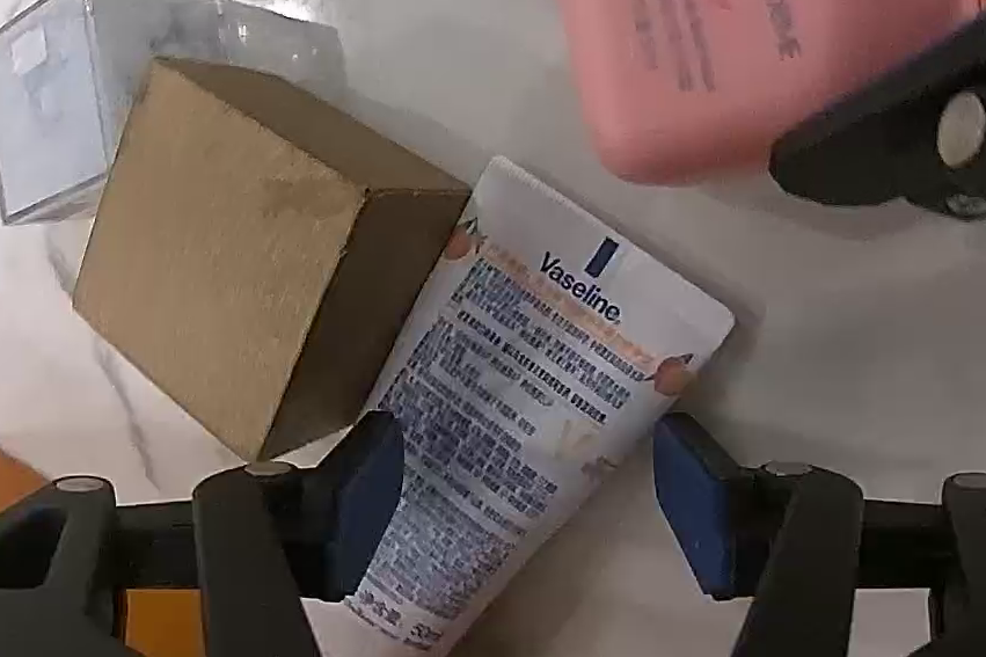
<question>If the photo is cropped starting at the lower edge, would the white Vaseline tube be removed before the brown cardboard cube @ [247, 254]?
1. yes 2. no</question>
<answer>1. yes</answer>
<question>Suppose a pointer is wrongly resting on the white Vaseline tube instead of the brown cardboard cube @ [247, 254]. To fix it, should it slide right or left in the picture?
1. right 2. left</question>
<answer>2. left</answer>
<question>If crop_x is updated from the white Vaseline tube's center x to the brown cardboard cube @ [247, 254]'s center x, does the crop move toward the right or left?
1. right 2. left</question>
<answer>2. left</answer>
